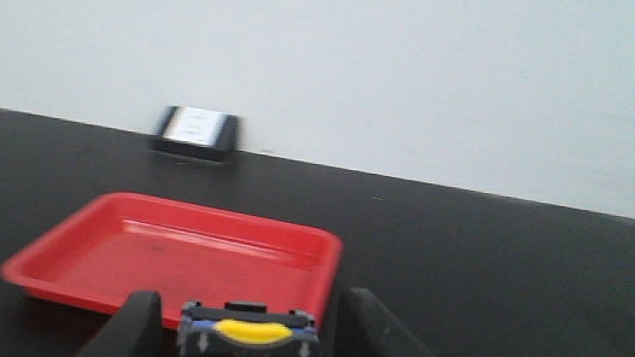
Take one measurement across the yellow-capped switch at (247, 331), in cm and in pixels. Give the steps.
Real span ≈ 1.4 cm
Opposite edges: (215, 329), (291, 335)
Apparent span = √((291 - 215)² + (335 - 329)²) = 76 px
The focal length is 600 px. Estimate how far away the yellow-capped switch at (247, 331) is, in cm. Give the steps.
Distance = focal length · real span / apparent span = 600 · 1.4 / 76 = 11.1 cm
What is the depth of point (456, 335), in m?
0.642
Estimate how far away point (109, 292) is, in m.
0.658
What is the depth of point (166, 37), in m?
1.135
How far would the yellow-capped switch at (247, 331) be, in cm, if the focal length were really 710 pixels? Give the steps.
Distance = focal length · real span / apparent span = 710 · 1.4 / 76 = 13.1 cm
